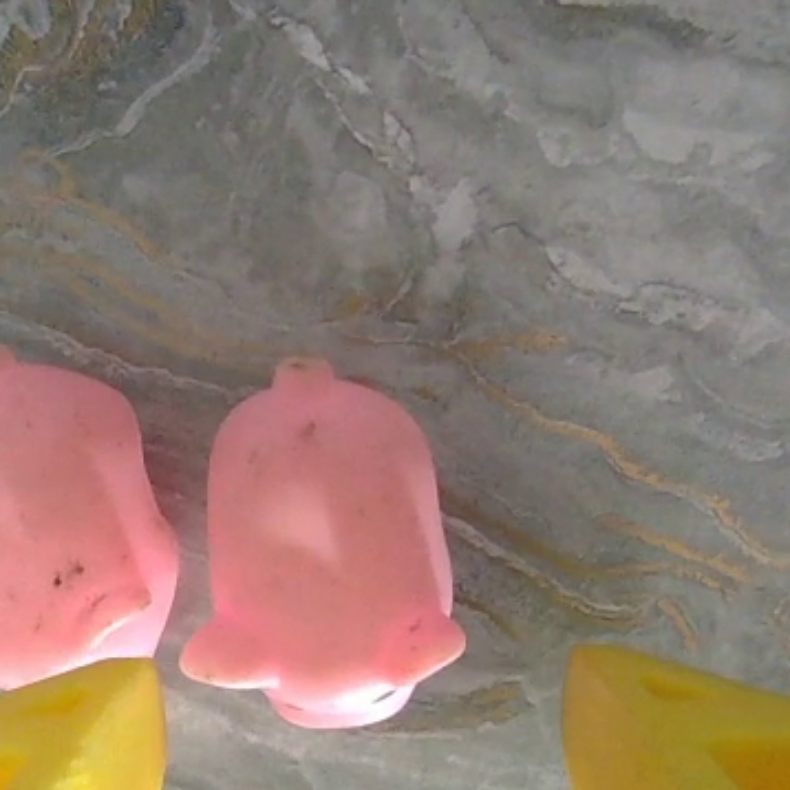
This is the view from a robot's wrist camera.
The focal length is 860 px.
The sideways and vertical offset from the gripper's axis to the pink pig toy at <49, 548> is 4 cm left and 1 cm up.
